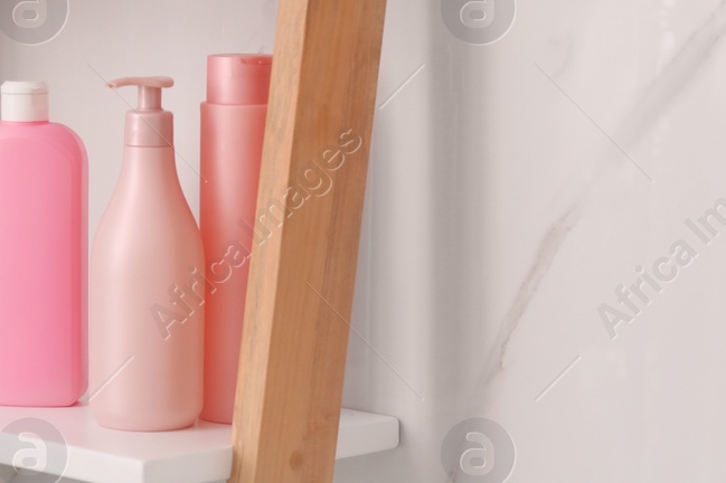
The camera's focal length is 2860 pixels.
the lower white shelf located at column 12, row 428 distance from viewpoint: 5.1ft
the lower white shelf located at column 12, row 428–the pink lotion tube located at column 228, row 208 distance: 0.5ft
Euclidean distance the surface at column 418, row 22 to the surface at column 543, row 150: 0.3ft
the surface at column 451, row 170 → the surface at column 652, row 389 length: 0.6ft
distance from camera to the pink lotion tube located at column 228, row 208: 5.1ft
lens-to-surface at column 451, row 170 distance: 5.1ft
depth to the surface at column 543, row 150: 5.0ft
